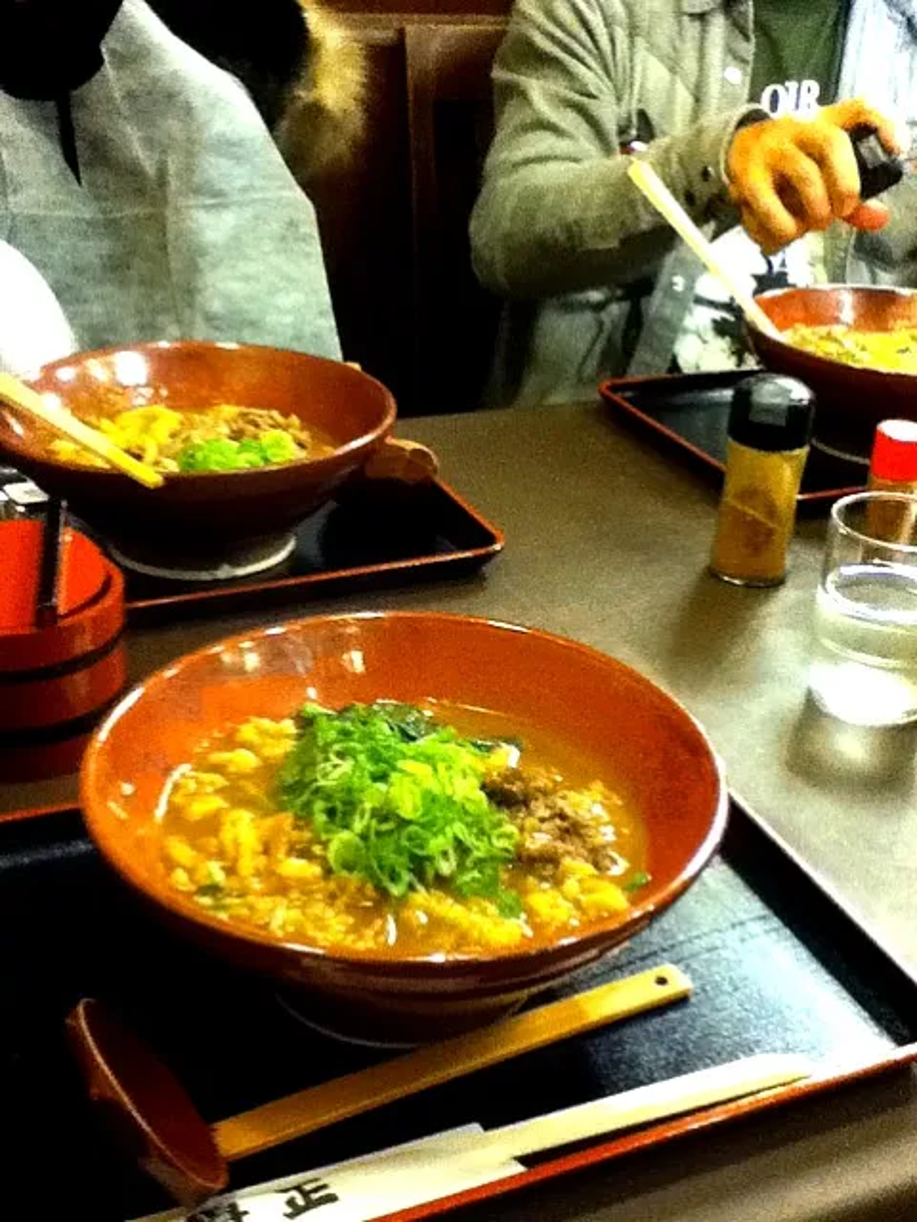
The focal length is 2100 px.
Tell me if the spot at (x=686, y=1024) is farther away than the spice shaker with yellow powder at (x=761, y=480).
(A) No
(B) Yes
A
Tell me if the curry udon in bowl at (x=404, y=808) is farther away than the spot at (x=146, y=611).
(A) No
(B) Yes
A
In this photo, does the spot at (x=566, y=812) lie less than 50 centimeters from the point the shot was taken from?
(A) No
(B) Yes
A
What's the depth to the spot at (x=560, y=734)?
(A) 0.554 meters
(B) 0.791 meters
B
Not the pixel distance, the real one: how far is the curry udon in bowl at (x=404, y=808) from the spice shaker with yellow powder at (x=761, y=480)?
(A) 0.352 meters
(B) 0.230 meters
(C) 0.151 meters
A
